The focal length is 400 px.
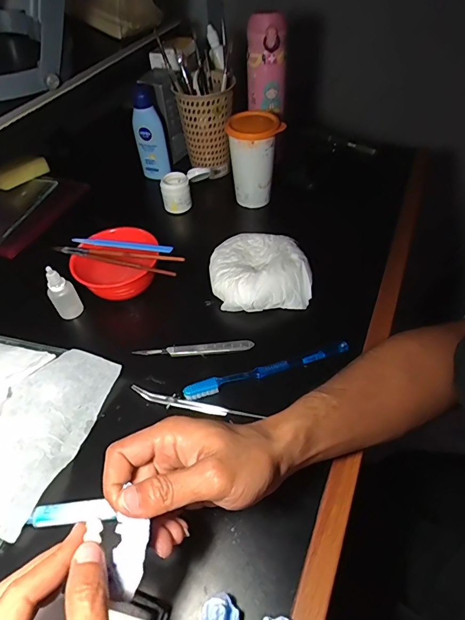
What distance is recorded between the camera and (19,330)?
0.52 metres

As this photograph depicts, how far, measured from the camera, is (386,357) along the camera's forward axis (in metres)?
0.36

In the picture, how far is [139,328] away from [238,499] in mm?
297

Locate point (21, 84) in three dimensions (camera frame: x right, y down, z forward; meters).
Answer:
(-0.278, -0.297, 0.524)

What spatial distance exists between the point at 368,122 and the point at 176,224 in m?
0.53

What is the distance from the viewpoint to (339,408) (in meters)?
0.32

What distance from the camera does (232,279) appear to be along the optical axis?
1.592 feet

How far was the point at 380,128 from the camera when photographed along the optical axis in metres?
0.87

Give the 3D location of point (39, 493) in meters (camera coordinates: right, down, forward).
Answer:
(-0.170, 0.161, 0.350)

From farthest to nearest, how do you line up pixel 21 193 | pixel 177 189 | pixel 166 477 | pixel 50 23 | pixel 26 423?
pixel 21 193
pixel 177 189
pixel 50 23
pixel 26 423
pixel 166 477

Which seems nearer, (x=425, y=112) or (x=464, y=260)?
(x=425, y=112)

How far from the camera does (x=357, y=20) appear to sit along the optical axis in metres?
0.70

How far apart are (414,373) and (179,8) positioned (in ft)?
3.37

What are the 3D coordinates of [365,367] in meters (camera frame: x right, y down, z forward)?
(0.118, 0.051, 0.353)

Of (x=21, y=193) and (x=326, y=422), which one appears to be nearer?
(x=326, y=422)

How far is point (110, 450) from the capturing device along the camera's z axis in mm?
278

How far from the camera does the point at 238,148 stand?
56.7cm

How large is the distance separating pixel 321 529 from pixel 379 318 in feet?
0.91

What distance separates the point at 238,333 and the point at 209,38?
0.52 m

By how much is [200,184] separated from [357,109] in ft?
1.41

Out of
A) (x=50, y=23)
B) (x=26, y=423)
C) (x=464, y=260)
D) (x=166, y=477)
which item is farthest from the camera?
(x=464, y=260)

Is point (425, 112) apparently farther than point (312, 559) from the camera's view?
Yes

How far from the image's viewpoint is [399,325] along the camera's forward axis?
4.748 ft
